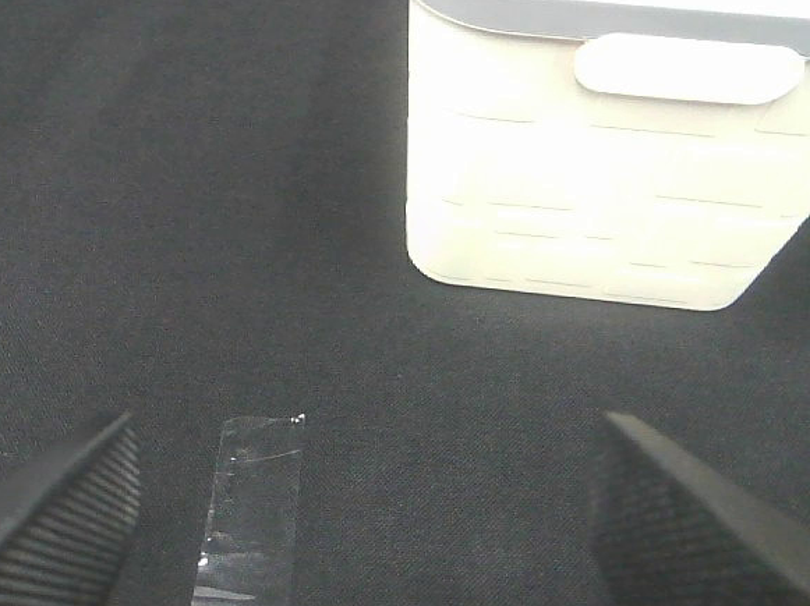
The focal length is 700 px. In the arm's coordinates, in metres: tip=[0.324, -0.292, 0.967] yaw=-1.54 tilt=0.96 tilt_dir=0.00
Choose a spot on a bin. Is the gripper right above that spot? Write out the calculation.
Bin: at (587, 181)
Where the gripper would land: below the picture
Offset right in the picture ~ 0.121 m
Offset up in the picture ~ 0.192 m
Picture right, in the arm's axes = (cos(yaw), sin(yaw)) = (cos(-1.54), sin(-1.54)) = (0.031, -1.000)
Picture up, in the arm's axes = (-sin(yaw), cos(yaw)) = (1.000, 0.031)
Move = offset right * picture right + offset up * picture up = 0.121 * (0.031, -1.000) + 0.192 * (1.000, 0.031) = (0.196, -0.115) m
New position = tip + move = (0.324, -0.292) + (0.196, -0.115) = (0.520, -0.407) m
Distance to move = sqrt(0.196**2 + (-0.115)**2) = 0.227 m
Lined up (within 0.02 m)? 0.227 >= 0.02, so no
